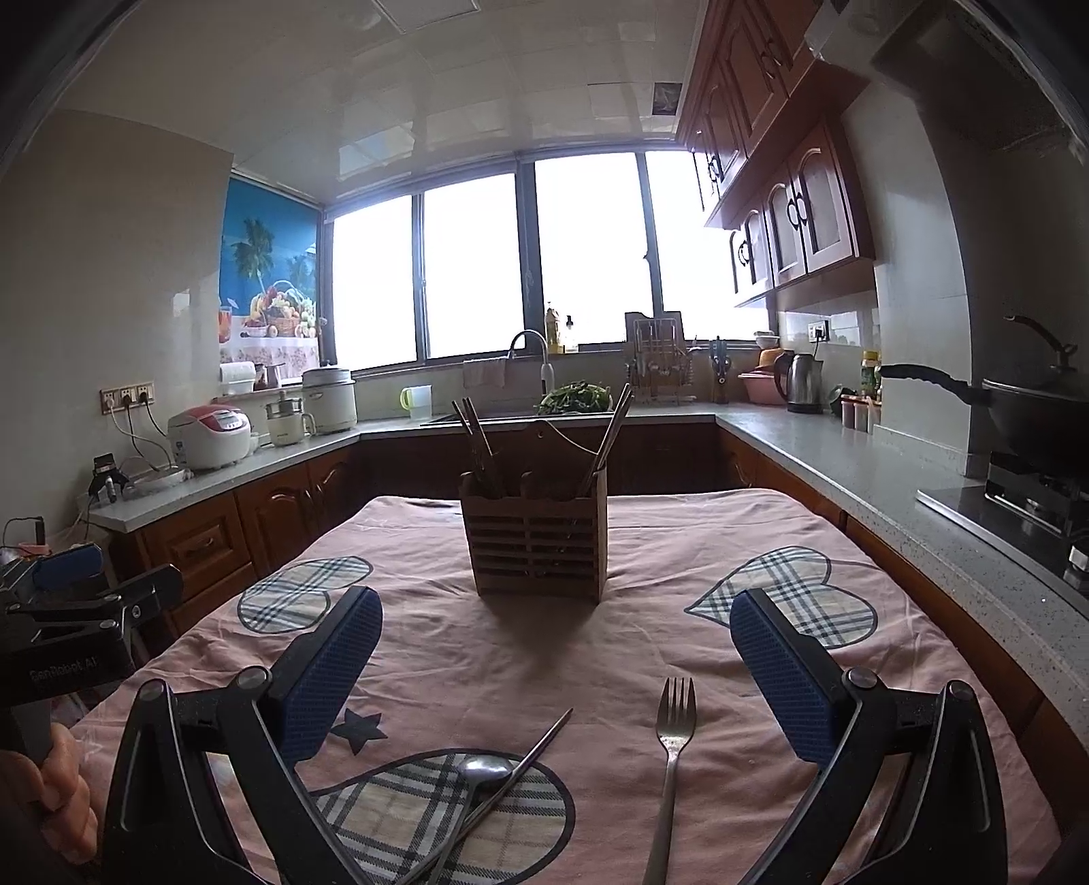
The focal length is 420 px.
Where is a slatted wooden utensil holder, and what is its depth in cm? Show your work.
Position in the image: (527, 545)
Endpoints: (466, 535), (606, 535)
Size in the image = 606 − 466 = 140 px
Physical size ≈ 14.9 cm
Depth = focal length × physical size / size in the image = 420 × 14.9 / 140 = 44.7 cm
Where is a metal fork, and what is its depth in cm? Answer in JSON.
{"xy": [678, 704], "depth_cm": 26.0}
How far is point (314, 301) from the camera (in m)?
2.17
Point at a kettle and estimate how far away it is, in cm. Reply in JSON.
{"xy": [800, 367], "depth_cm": 134.0}
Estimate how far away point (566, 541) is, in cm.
41.8
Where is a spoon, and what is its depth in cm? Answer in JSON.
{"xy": [482, 773], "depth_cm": 21.4}
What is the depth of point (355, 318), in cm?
230.6
